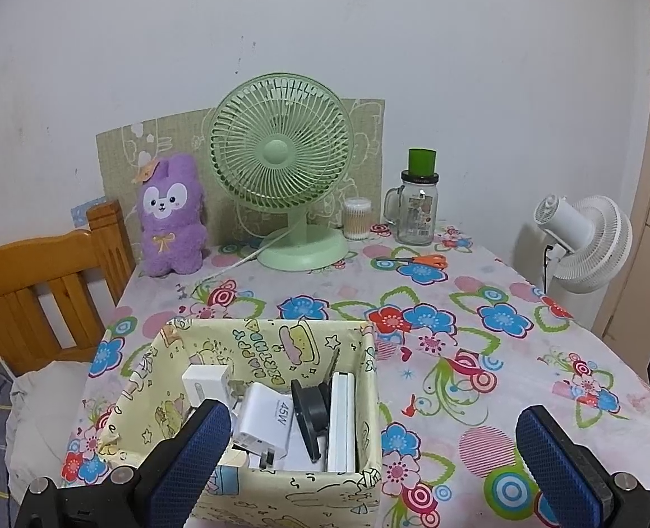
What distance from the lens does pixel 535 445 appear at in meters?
0.08

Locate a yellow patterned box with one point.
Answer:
(277, 489)

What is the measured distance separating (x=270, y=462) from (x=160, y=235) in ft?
1.50

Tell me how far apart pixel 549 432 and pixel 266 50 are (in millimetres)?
699

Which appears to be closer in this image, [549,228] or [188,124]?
[188,124]

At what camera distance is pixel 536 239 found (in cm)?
91.4

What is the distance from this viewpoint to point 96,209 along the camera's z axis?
0.57 metres

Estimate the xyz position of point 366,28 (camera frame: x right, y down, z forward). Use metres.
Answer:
(0.065, -0.483, 0.579)

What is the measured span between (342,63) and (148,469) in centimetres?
70.9

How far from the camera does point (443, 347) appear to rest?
390mm

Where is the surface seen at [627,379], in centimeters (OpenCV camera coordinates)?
(38.5, 13.9, 29.7)

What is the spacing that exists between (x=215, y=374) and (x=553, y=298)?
4.009 ft

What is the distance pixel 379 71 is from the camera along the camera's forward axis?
0.63 metres

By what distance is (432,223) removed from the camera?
642 mm

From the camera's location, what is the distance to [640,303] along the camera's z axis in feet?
2.97

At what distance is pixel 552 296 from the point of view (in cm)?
106.1

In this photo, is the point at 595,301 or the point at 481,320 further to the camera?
the point at 595,301

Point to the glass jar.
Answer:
(417, 210)
